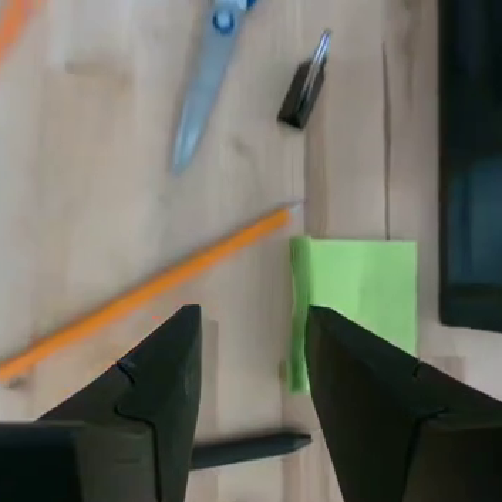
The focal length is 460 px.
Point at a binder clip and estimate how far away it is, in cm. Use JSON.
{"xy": [307, 83], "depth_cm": 22.2}
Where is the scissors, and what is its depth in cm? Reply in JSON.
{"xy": [215, 46], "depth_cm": 23.2}
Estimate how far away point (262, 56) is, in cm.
24.0
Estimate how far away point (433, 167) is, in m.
0.247
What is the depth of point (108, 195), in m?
0.227
